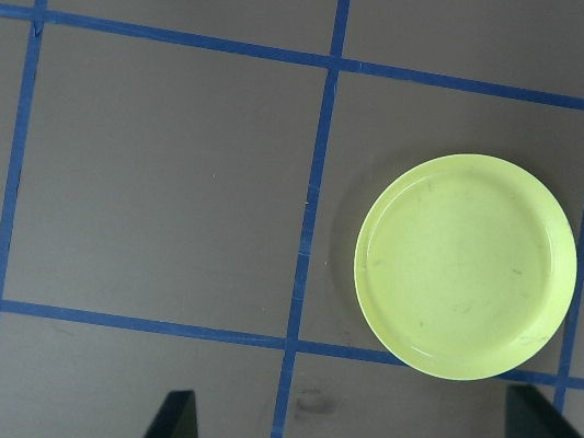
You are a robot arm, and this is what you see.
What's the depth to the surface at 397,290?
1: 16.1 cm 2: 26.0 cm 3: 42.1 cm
3
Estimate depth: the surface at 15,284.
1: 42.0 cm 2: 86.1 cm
1
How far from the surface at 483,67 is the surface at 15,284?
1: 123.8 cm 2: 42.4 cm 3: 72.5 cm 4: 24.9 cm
2
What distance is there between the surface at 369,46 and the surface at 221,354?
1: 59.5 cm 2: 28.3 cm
2
